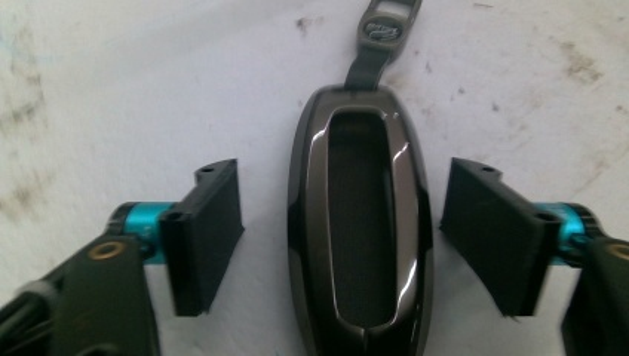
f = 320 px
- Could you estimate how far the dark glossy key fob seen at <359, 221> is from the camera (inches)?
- ~3.3 inches
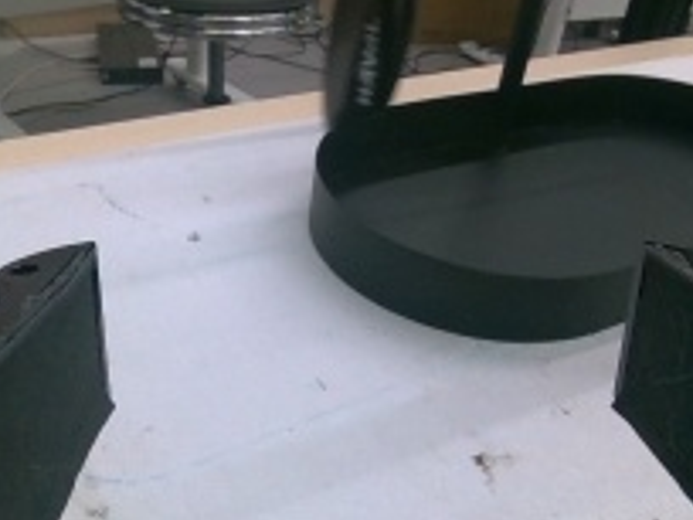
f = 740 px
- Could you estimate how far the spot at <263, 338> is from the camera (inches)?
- ~10.5 inches
